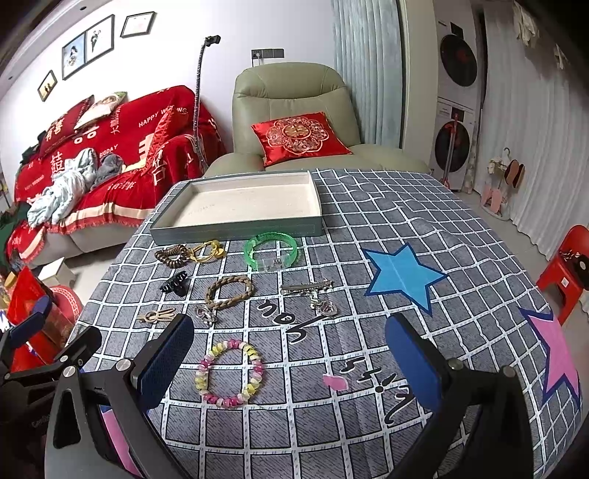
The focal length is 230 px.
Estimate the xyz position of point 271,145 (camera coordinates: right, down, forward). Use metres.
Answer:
(-0.080, -0.506, 0.995)

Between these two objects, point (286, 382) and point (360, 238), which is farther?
point (360, 238)

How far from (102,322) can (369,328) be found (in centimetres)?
34.9

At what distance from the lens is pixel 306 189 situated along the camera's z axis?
1.580 feet

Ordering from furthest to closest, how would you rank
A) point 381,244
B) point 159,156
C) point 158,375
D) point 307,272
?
point 159,156 > point 381,244 > point 307,272 > point 158,375

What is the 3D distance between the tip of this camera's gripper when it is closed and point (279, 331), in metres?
0.108

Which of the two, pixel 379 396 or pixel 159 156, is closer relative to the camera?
pixel 379 396

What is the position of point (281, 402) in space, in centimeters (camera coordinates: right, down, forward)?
(-0.6, 13.2, 16.7)

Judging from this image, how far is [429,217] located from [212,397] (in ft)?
1.495

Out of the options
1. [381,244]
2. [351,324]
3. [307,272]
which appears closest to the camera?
[351,324]

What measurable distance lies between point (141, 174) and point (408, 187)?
48.28 inches

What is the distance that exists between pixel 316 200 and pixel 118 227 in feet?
3.781

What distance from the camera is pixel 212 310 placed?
0.249m

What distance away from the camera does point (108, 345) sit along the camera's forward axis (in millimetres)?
202

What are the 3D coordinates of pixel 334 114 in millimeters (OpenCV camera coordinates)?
(285, -839, 1188)

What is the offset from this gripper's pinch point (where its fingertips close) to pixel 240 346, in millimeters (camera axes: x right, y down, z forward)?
(-48, 56, 77)

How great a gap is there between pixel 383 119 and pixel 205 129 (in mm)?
1126

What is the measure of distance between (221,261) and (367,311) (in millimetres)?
208

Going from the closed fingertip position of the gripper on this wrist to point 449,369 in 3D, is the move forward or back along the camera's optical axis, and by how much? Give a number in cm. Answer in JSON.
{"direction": "back", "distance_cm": 7.2}

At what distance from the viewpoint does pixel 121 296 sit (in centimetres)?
27.0

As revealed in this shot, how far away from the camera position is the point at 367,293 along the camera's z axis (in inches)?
10.14

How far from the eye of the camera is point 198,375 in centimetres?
18.4

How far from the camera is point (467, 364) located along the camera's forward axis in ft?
0.534

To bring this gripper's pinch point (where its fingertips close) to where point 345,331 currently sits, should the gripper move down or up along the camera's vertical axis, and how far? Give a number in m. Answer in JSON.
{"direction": "down", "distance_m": 0.045}

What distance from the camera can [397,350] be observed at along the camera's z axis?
89 millimetres

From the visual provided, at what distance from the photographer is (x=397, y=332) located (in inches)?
3.59

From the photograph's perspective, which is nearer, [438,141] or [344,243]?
[344,243]
